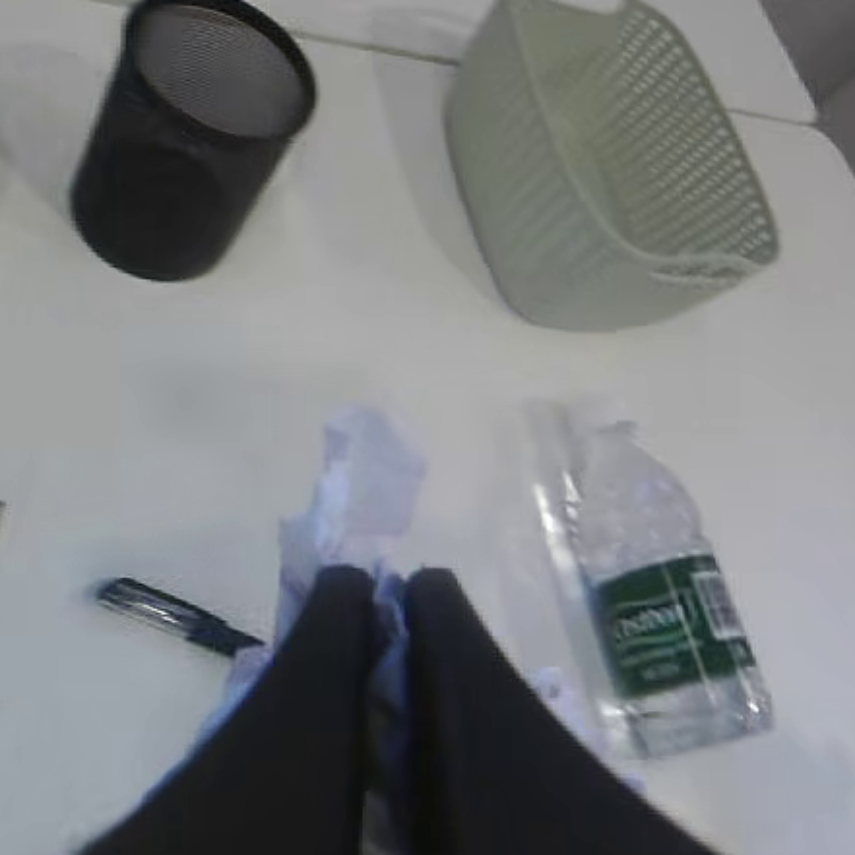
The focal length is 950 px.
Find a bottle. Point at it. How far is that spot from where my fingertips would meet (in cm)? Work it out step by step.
Where the fingertips would meet: at (388, 638), depth ≈ 12.0 cm
Bottle: at (681, 660), depth ≈ 43.9 cm
Forward = object depth - fingertip depth = 43.9 - 12.0 = 31.9 cm
Right of the fingertips ≈ 14.0 cm
Down from the fingertips ≈ 9.3 cm
Distance = √(forward² + right² + down²) = √(31.9² + 14.0² + 9.3²) = 36.1 cm
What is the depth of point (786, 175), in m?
0.782
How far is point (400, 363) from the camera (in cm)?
49.3
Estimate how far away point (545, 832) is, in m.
0.067
